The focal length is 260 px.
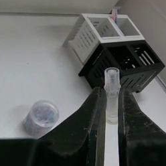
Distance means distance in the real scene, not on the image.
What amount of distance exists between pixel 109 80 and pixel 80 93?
560mm

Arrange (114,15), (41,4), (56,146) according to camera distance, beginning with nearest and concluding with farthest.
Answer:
(56,146)
(114,15)
(41,4)

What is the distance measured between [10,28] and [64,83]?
0.211 m

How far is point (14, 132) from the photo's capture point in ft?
1.830

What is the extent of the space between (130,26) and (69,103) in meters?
0.314

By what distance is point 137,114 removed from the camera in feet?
0.326

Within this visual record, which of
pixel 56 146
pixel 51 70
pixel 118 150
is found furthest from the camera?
pixel 51 70

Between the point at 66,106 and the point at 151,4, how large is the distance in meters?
0.568

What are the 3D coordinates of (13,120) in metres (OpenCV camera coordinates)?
(-0.141, 0.076, 0.570)

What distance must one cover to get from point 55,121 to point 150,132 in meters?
0.486

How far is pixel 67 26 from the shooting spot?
0.857 metres

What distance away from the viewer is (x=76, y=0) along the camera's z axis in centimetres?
88.5

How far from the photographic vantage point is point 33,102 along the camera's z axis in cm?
62.0

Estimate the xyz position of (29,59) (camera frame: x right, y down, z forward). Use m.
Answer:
(-0.135, -0.060, 0.693)

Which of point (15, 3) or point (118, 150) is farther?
point (15, 3)

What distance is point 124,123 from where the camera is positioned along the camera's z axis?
0.302ft

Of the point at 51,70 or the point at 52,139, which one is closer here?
the point at 52,139

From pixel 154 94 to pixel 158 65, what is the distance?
0.160 meters

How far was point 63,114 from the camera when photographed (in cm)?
63.7

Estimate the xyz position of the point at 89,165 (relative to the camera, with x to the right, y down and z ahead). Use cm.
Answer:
(0.2, 2.0, 6.6)

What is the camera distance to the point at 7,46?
2.258 ft

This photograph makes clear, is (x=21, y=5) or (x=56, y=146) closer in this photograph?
(x=56, y=146)

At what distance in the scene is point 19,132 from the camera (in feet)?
1.840
